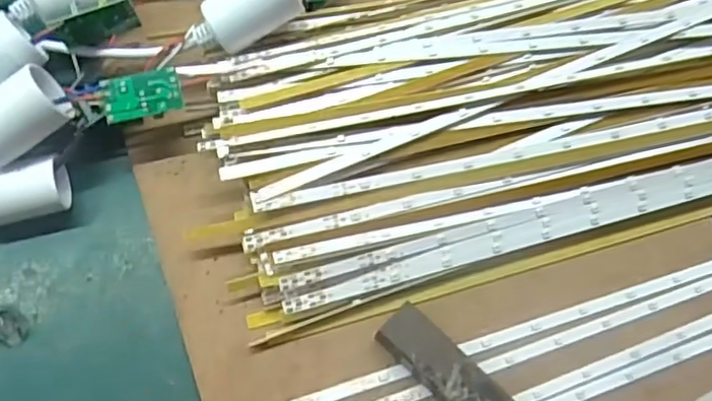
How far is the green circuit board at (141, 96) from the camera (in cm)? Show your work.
Edge pixels: (102, 106), (182, 90)
Actual size ≈ 3.8 cm
Apparent size = √((182 - 102)² + (106 - 90)²) = 82 px
Focal length ≈ 620 px
Distance = focal length × actual size / apparent size = 620 × 3.8 / 82 = 28.7 cm
